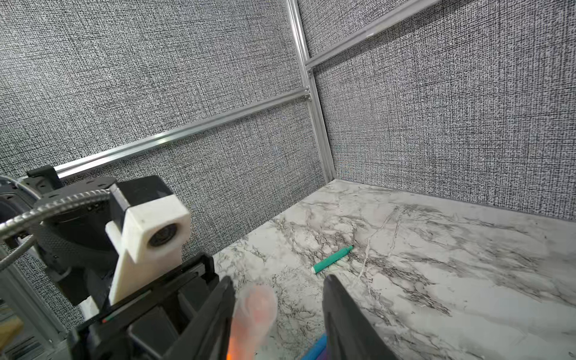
Q1. Distance between end-effector fingertips and the green pen?
A1. 423mm

